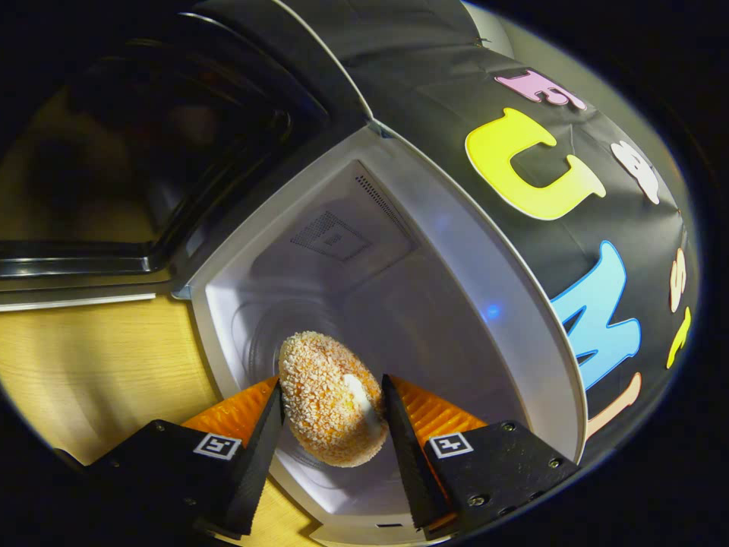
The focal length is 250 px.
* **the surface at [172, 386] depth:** 5.3 in
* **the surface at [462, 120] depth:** 18.4 in
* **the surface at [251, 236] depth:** 6.6 in
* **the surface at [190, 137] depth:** 3.2 in
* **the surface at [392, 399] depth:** 4.3 in
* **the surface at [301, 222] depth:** 7.5 in
